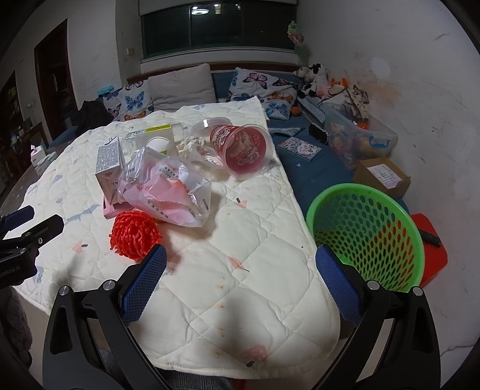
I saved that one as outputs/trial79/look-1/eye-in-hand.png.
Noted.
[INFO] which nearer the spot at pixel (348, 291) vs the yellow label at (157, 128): The spot at pixel (348, 291)
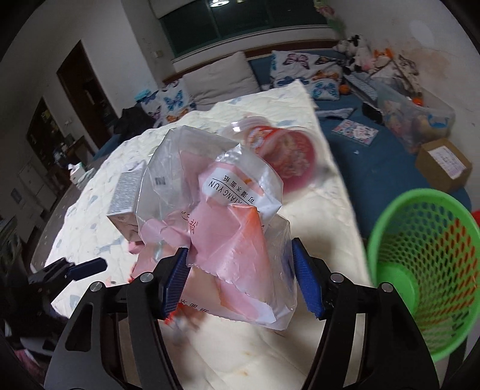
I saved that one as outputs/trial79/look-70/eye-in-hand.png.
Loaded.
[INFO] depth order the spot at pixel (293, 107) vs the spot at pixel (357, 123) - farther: The spot at pixel (357, 123)
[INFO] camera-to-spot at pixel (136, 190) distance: 207 mm
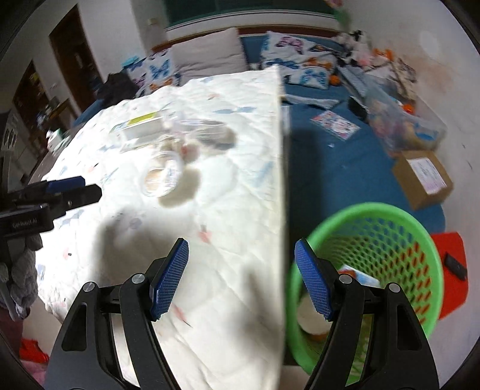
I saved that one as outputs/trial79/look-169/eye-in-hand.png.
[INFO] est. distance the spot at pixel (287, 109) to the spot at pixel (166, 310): 998 mm
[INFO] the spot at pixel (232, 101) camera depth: 381 mm
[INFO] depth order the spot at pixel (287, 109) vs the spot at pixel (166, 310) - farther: The spot at pixel (287, 109)
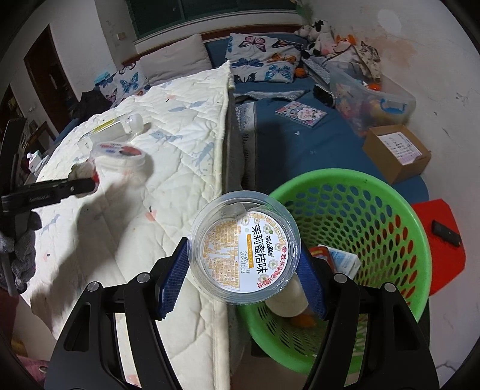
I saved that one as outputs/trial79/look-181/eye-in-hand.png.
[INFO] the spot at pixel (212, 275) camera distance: 101 mm
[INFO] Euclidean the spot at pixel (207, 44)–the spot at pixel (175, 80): 1114 mm
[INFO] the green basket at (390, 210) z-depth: 216 mm
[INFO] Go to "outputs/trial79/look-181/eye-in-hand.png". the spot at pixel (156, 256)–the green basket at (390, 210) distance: 322 mm
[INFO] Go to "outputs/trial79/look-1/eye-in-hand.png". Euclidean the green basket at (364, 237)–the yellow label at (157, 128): 563 mm
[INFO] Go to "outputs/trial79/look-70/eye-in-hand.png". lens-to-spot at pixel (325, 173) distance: 236 mm
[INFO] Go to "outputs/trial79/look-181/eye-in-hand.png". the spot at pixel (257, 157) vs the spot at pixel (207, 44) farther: The spot at pixel (207, 44)
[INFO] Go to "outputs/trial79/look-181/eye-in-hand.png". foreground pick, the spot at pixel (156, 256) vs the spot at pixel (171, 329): The spot at pixel (171, 329)
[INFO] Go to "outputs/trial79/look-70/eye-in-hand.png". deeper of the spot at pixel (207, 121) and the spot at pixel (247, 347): The spot at pixel (207, 121)
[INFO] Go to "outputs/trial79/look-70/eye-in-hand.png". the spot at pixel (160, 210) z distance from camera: 115 mm
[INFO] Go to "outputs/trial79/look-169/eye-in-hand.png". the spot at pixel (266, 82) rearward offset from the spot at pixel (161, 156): 145 mm
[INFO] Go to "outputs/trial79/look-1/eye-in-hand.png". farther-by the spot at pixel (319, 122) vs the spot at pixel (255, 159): 855 mm
